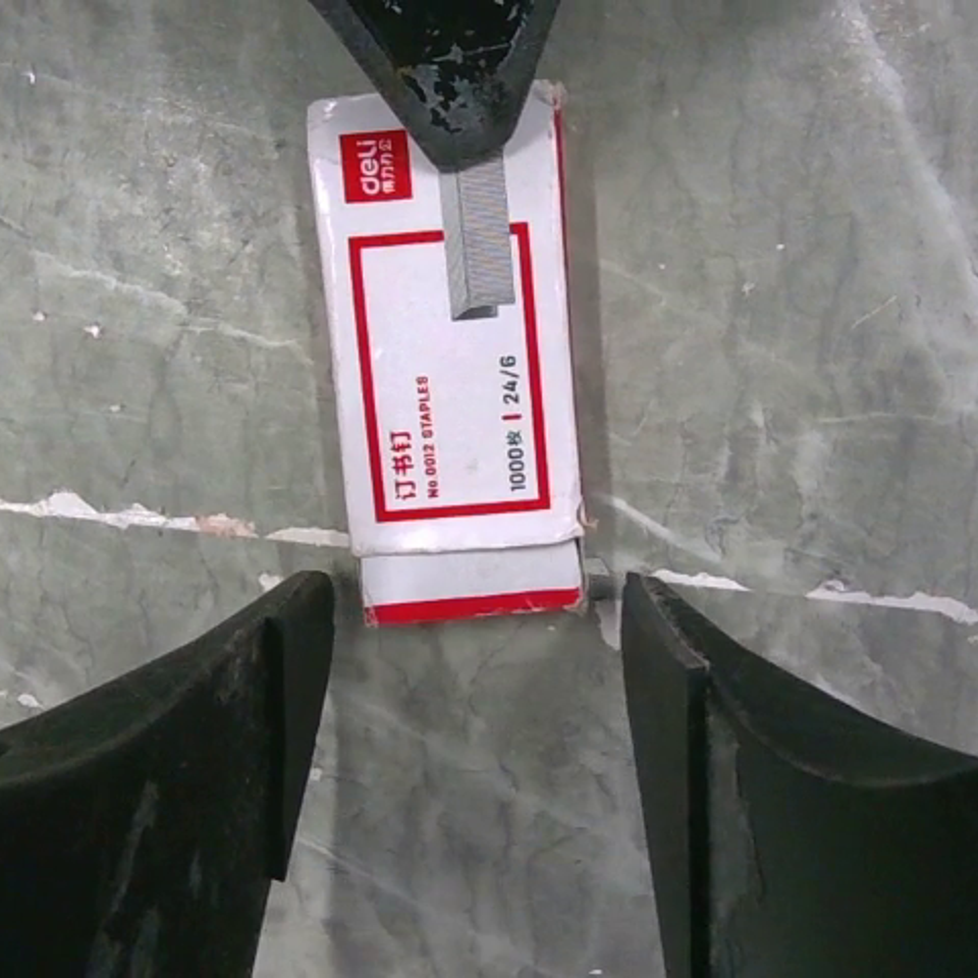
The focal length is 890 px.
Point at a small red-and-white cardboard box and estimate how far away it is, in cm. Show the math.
Position in the image: (453, 388)
Edges: (335, 363), (569, 347)
Apparent size = sqrt((569 - 335)^2 + (363 - 347)^2) = 235 px
Physical size: about 3.6 cm
Depth = focal length * physical size / apparent size = 890 * 3.6 / 235 = 13.6 cm
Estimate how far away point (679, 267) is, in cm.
14.6
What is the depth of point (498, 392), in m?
0.137
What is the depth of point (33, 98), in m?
0.145
